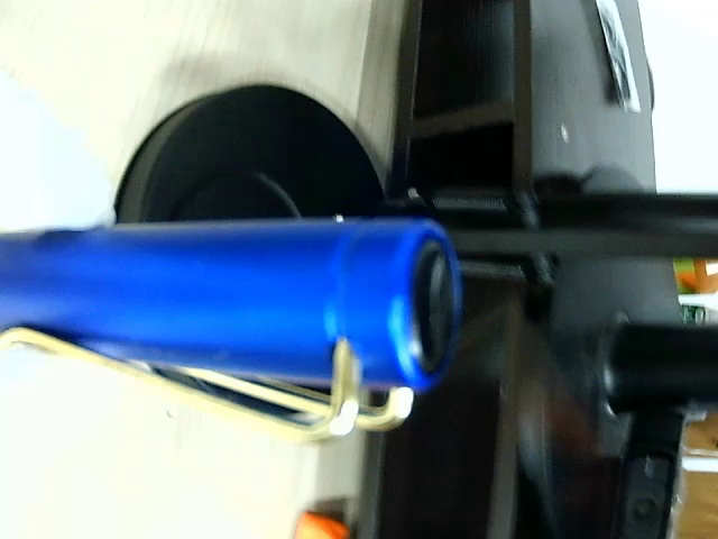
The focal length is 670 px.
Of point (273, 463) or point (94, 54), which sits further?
point (273, 463)

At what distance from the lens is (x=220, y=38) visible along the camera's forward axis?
0.307m

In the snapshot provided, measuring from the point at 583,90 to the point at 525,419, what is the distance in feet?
0.595

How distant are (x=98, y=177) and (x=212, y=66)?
8.6 cm

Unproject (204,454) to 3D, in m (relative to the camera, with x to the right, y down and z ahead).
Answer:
(-0.086, 0.079, 0.292)

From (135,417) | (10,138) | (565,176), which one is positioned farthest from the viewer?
(565,176)

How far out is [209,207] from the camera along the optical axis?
0.949ft

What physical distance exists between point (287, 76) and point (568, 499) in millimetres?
257

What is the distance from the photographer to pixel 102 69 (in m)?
0.258

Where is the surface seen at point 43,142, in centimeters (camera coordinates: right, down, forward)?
(-14.5, -6.0, 23.6)

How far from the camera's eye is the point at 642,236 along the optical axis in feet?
0.679

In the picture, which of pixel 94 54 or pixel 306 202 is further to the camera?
pixel 306 202

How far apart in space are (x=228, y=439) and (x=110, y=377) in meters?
0.072

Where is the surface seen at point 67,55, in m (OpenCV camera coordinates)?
(-0.142, -0.101, 0.243)

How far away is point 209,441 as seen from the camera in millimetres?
295

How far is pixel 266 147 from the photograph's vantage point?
309 mm

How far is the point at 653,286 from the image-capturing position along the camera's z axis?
0.364 meters

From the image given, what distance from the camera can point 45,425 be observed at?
0.747 ft

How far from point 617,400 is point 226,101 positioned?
234 millimetres

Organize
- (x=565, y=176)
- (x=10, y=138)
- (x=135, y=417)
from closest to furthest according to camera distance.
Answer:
1. (x=10, y=138)
2. (x=135, y=417)
3. (x=565, y=176)

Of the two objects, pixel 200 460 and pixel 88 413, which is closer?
pixel 88 413

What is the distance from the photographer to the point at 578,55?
0.333m
